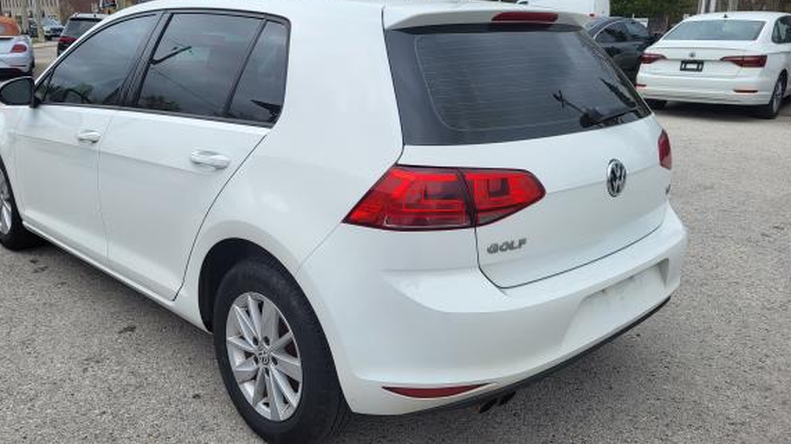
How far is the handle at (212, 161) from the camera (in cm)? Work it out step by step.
Edges: (190, 154), (229, 164)
Real size ≈ 13.0 cm
Size in pixels = sqrt((229 - 190)^2 + (164 - 154)^2) = 40 px
Focal length ≈ 670 px
Depth = focal length * real size / size in pixels = 670 * 13.0 / 40 = 217.8 cm
